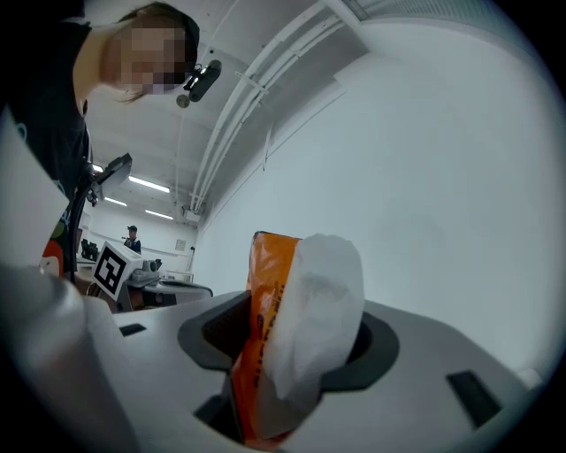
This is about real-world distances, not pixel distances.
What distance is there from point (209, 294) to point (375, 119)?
805 mm

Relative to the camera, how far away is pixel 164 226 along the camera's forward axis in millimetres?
5621

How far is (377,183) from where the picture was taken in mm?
385

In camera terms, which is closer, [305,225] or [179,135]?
[305,225]

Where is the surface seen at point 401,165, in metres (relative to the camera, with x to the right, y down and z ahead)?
(0.372, -0.193, 0.326)

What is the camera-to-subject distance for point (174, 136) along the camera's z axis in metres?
2.266

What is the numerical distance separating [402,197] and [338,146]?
1.275 ft

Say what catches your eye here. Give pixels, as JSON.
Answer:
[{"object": "packet", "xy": [270, 291]}]

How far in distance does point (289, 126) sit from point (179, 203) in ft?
16.854

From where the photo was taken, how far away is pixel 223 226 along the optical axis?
1908mm

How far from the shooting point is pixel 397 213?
31.9 centimetres

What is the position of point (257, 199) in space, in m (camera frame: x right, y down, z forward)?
(-0.230, -0.228, 1.115)

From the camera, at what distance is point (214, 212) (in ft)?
9.639

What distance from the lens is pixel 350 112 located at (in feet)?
1.719

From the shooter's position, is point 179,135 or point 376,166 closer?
point 376,166

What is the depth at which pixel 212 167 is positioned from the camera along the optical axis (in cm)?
206.0

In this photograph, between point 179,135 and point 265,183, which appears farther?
point 179,135

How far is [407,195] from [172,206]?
23.732 ft
